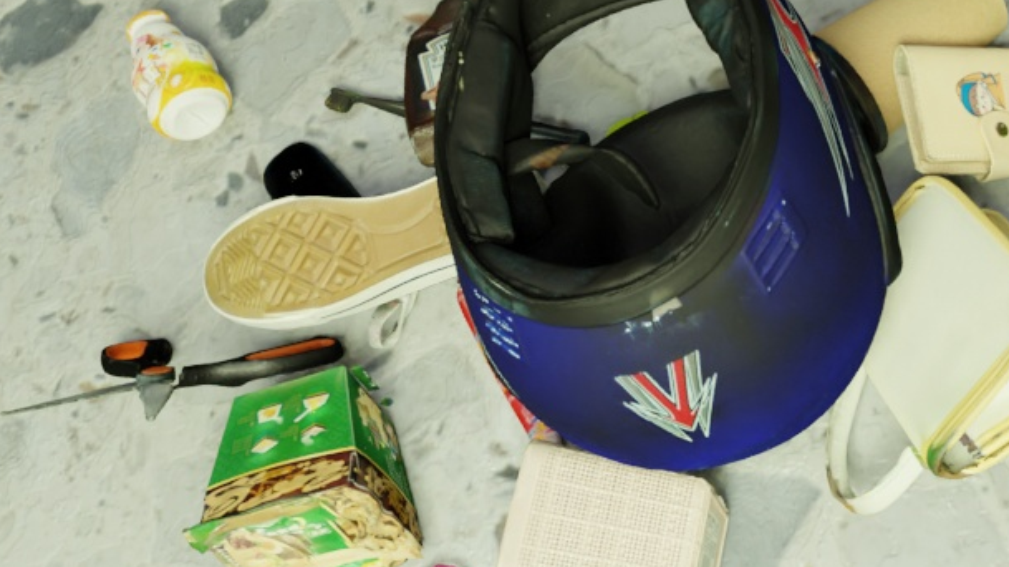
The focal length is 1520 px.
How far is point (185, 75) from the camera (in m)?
1.120
